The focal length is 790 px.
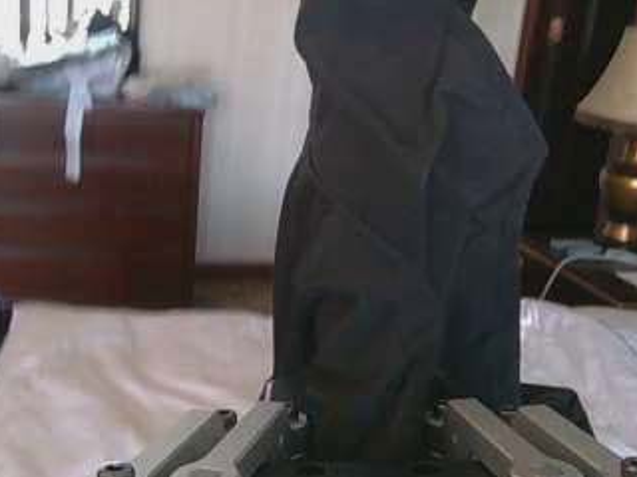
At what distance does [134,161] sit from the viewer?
3009 millimetres

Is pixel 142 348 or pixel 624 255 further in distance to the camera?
pixel 624 255

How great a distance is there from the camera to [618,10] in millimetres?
3616

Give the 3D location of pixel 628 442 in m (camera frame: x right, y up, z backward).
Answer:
(0.538, -0.354, -1.374)

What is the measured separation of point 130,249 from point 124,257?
1.61 inches

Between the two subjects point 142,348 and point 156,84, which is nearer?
point 142,348

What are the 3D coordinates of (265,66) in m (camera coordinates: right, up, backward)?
(-0.240, 0.784, -3.540)

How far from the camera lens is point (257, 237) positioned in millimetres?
3772

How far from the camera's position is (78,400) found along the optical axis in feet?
4.280

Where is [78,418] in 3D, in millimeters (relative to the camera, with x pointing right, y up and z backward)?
(-383, -287, -1253)

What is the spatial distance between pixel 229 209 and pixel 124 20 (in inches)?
38.56

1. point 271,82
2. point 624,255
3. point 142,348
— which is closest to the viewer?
point 142,348

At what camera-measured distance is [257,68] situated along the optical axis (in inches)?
139.16

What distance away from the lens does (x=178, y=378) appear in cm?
142.4

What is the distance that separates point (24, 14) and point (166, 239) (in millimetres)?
1089

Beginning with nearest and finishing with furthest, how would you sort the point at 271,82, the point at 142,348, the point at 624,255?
the point at 142,348
the point at 624,255
the point at 271,82

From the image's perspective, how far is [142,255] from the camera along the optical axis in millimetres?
3129

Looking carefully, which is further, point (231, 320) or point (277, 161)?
point (277, 161)

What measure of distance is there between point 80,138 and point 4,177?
315mm

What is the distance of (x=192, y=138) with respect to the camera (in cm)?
304.1

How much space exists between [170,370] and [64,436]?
282 millimetres

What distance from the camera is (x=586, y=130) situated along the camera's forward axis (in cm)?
380.9

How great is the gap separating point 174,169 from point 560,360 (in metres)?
1.827
